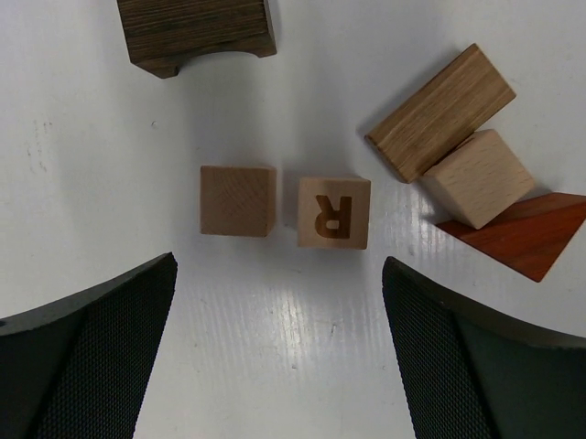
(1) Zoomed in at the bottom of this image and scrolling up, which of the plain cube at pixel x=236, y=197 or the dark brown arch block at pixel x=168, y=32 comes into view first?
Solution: the plain cube
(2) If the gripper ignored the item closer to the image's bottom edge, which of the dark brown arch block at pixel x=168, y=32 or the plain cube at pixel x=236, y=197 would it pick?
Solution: the dark brown arch block
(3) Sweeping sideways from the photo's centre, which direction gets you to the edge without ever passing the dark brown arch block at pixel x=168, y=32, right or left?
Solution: right
